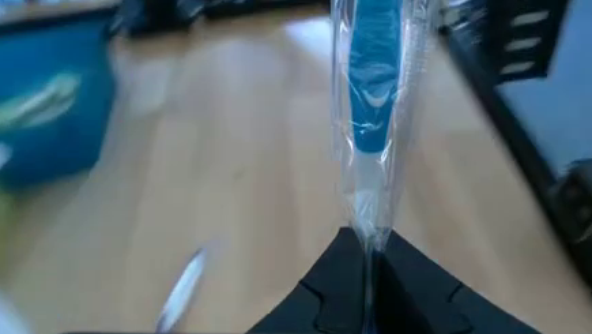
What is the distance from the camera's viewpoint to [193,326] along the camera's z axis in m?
0.312

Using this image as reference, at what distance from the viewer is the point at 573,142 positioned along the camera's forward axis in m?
1.465

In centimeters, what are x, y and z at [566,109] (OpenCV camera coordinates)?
(101.2, -21.4, 157.8)

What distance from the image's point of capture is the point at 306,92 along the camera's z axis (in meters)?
0.487

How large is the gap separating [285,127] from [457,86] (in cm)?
18.9

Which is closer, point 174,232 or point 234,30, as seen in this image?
point 174,232

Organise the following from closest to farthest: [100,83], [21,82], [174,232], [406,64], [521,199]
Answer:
[406,64] < [521,199] < [174,232] < [100,83] < [21,82]

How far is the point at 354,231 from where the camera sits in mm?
100

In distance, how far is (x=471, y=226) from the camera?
1.096 ft

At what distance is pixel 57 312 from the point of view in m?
0.337

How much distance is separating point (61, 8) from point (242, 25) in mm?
314

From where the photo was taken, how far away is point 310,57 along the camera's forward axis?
53.6cm

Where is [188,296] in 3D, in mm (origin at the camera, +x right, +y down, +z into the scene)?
(-79, 95, 328)

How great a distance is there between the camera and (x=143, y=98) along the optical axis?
0.524 meters

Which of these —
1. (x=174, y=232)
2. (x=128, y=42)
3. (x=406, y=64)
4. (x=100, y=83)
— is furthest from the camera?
(x=128, y=42)

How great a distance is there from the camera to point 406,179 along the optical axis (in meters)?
0.378

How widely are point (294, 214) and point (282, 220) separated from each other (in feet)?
0.037

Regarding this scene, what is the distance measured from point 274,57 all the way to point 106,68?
0.632 ft

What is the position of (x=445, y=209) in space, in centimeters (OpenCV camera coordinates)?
(12.1, 3.4, 34.9)

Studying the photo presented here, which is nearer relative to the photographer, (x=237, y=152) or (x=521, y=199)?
(x=521, y=199)

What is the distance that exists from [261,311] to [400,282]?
0.835 feet

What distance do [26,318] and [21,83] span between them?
1.073 ft

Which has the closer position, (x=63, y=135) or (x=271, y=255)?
(x=271, y=255)
